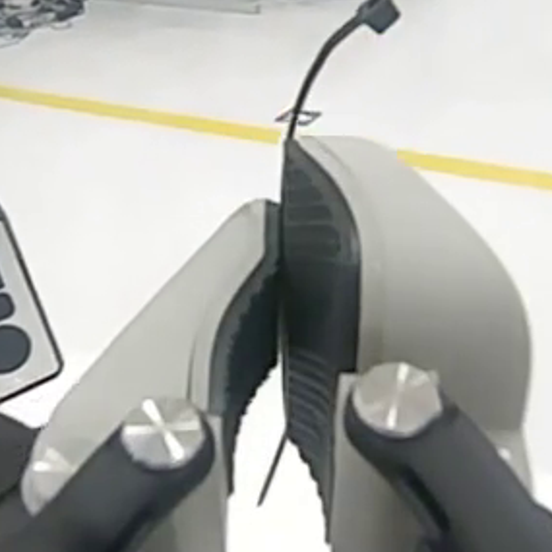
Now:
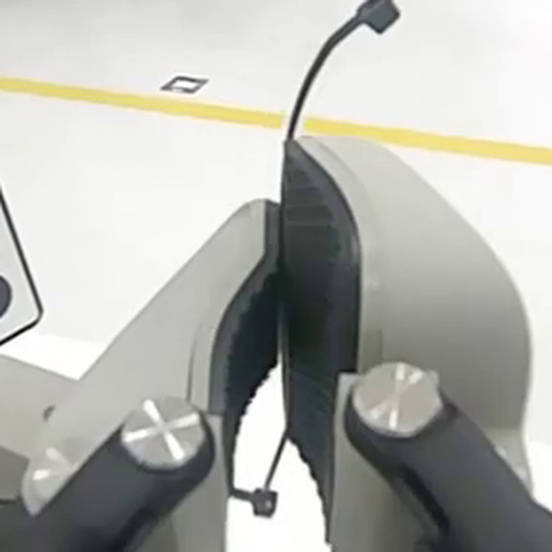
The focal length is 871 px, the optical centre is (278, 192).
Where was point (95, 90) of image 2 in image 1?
[211, 120]
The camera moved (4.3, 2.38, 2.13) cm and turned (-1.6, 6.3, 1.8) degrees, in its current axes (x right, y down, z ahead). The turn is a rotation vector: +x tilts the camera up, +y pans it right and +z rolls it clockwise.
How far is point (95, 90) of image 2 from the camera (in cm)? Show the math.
Match in image 1: (211, 120)
Lens distortion: small
With the camera's turn undone = (211, 120) rotated by (1.6, -6.3, -1.8) degrees = (110, 98)
Parallax in x = 110 - 95 = 15 px
Pixels from centre = 110 - 278 = -168 px
Depth = (focal length × move right - pixels from centre × move ahead) / parallax = (871 × 4.3 - (-168) × 2.13) / 15 = (3745.3 - (-357.84)) / 15 = 4103.14 / 15 = 273.5 cm
